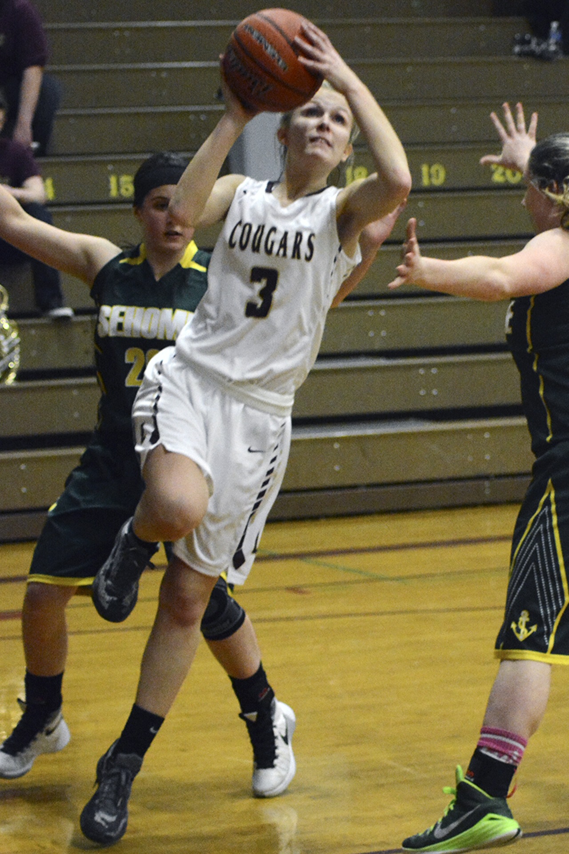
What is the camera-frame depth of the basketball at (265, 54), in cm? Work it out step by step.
Edges: (272, 8), (271, 111)
Actual size across the line of sight ~ 21.9 cm
Apparent size = sqrt((272 - 271)**2 + (111 - 8)**2) = 103 px
Focal length ~ 2310 px
Depth = focal length * actual size / apparent size = 2310 * 21.9 / 103 = 491.2 cm
